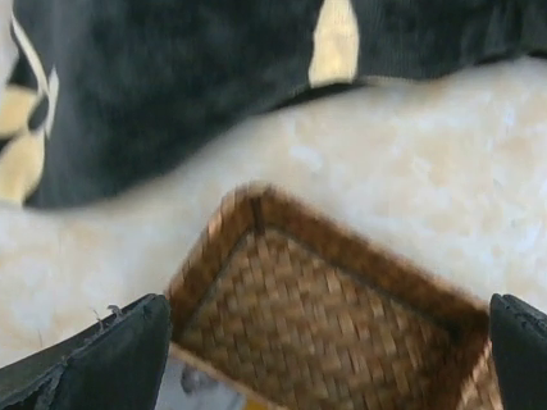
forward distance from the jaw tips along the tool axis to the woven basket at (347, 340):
93mm
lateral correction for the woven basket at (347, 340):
Right
